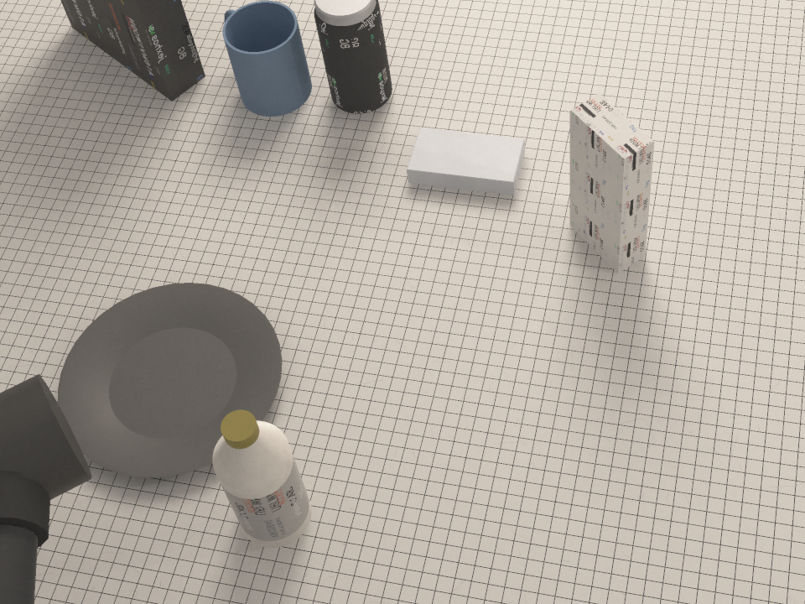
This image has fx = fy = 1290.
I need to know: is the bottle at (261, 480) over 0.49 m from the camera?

yes

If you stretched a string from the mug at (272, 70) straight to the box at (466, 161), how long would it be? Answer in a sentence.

The distance is about 0.24 m.

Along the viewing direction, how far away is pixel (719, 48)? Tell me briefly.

1.49 m from the camera.

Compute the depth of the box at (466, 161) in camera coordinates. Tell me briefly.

Approximately 1.40 m.

